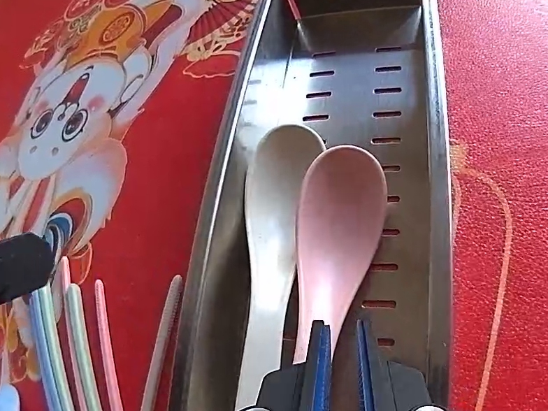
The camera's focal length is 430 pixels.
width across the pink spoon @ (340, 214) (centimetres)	3.1
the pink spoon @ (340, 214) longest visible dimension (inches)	3.2
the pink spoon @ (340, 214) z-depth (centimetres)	17.9
